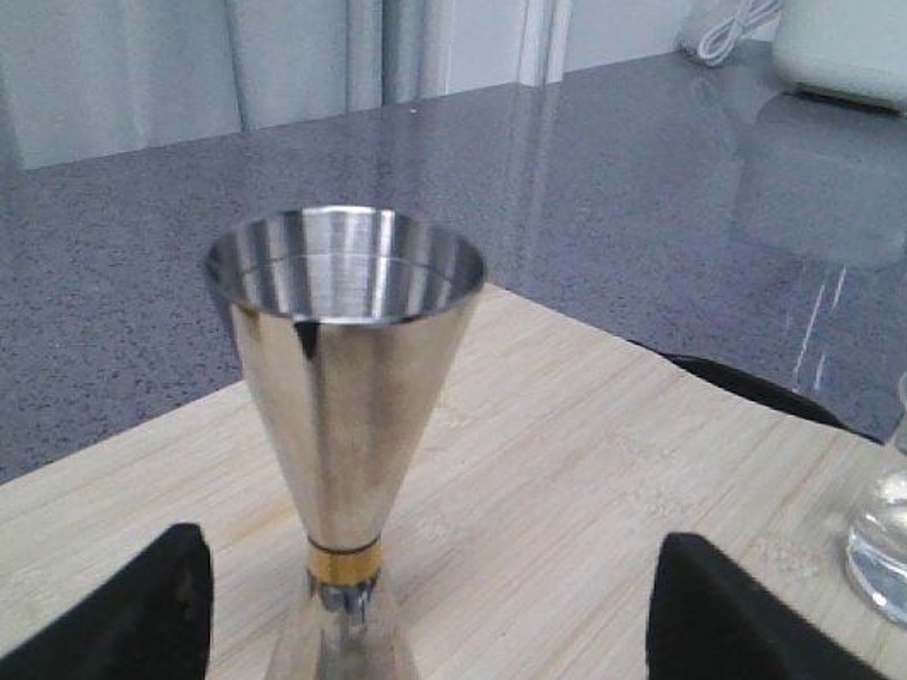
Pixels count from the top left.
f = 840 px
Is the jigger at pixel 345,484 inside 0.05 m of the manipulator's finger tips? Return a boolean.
true

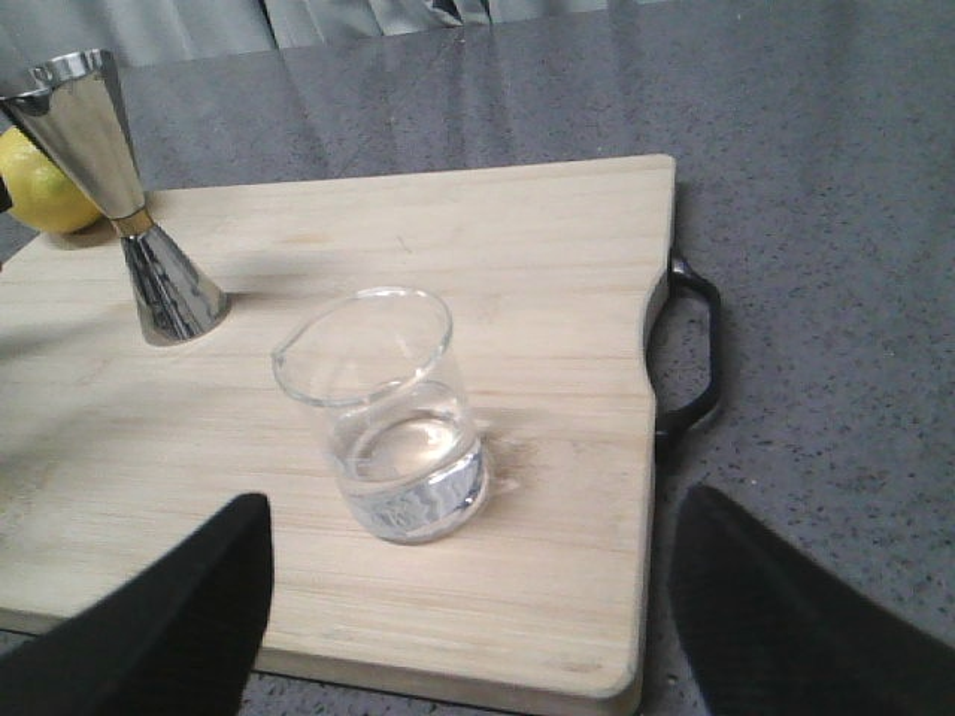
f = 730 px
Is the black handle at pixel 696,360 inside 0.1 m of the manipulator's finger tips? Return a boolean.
false

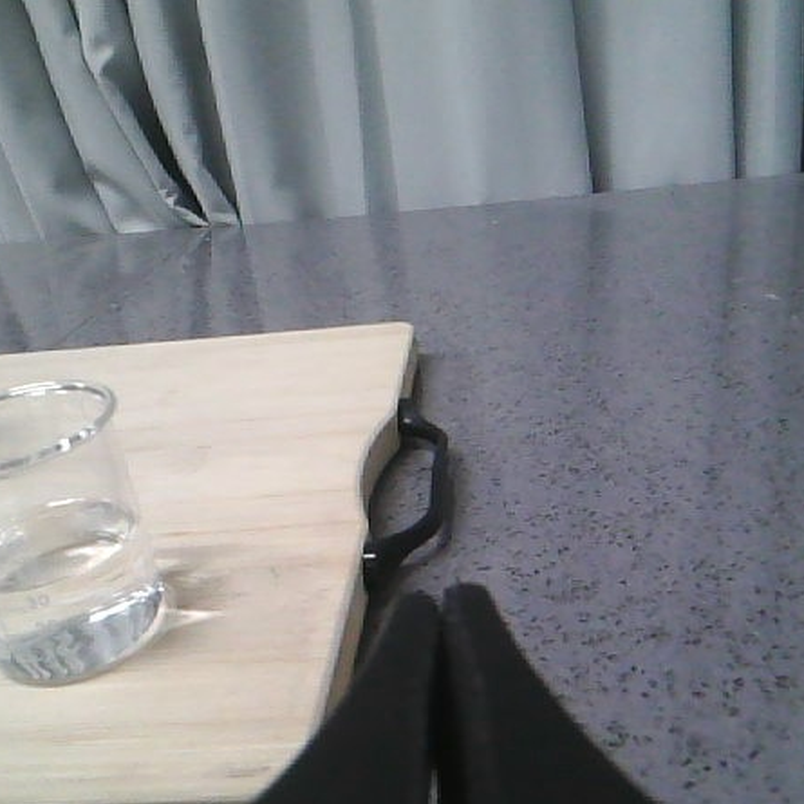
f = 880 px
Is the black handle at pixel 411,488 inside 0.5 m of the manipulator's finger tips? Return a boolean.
true

